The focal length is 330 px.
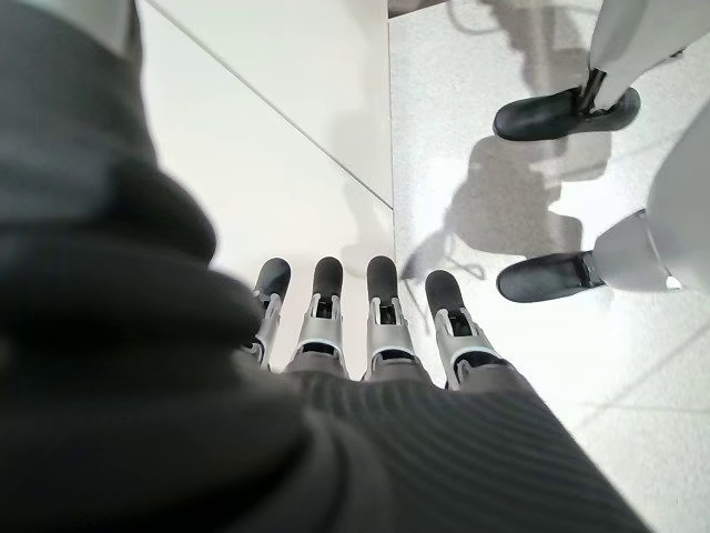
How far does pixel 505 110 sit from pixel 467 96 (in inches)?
2.64

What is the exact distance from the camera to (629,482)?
0.401 metres

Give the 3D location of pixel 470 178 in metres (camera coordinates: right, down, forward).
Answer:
(0.223, -0.140, 0.505)

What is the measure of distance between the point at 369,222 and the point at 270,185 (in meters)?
0.185

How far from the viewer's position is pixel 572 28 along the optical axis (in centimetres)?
46.4

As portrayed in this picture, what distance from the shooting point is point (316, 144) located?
28.1cm

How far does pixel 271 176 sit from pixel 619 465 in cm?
54.8

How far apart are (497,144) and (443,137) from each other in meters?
0.081

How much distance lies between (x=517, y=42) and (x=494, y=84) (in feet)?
0.225

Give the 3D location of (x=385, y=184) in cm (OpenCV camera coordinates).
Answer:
(8.0, -11.2, 43.7)

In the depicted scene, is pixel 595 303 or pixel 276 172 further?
pixel 595 303

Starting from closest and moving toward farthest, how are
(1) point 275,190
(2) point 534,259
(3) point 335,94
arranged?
(1) point 275,190 → (3) point 335,94 → (2) point 534,259

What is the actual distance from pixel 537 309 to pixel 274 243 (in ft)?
1.348

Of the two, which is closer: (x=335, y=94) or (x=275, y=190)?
(x=275, y=190)

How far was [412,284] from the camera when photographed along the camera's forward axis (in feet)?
1.731

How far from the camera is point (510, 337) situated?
18.44 inches

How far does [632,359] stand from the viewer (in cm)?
40.9

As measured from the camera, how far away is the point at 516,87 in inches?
19.28

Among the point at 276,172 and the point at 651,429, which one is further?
the point at 651,429

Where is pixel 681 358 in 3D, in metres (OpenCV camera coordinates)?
(0.432, 0.108, 0.387)

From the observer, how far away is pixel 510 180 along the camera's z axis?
482 millimetres

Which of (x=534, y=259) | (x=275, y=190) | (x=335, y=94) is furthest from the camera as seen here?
(x=534, y=259)

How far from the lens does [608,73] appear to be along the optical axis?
0.344 metres
